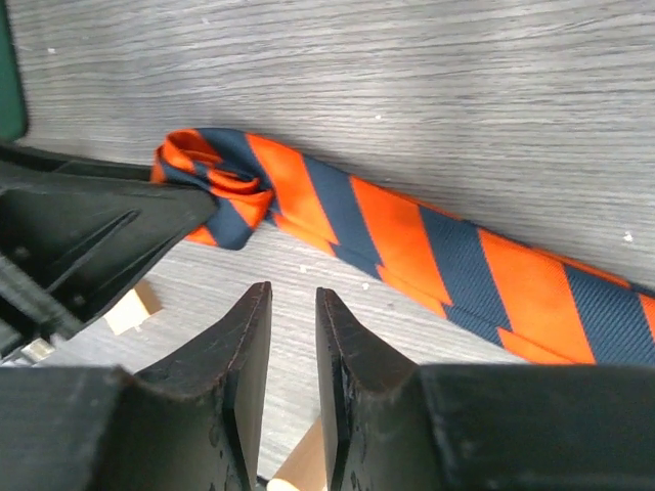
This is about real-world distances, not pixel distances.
The segment joining point x=293, y=107 and point x=194, y=259 has a length of 0.118 m.
The segment joining point x=529, y=294 and point x=439, y=259 has a length of 0.035 m.
The segment joining point x=611, y=139 and point x=343, y=311 has a length of 0.107 m.
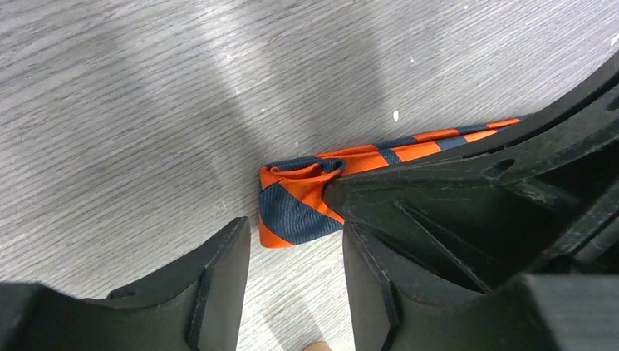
The segment joining point x=346, y=64 and point x=362, y=280 has a length of 0.108 m.
The segment joining point x=561, y=177 and point x=385, y=19 has a length of 0.111 m.
The segment joining point x=228, y=4 and point x=187, y=98 has a length of 0.038 m.
